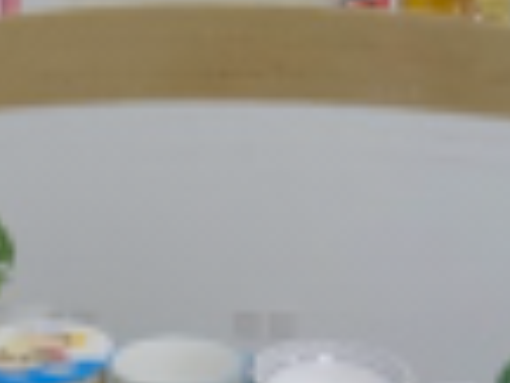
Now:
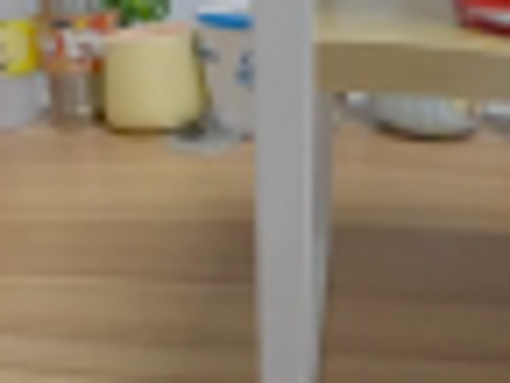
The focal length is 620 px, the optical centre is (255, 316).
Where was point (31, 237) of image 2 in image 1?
out of view
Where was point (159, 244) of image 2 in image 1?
out of view
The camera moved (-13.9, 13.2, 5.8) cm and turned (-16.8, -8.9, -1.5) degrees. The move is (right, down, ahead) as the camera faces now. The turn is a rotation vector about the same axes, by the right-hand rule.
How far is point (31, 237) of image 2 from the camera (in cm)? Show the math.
Match in image 1: out of view, so can't triangulate
Estimated depth ≈ 38.5 cm
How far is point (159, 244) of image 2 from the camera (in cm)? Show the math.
Match in image 1: out of view, so can't triangulate
Estimated depth ≈ 37.0 cm
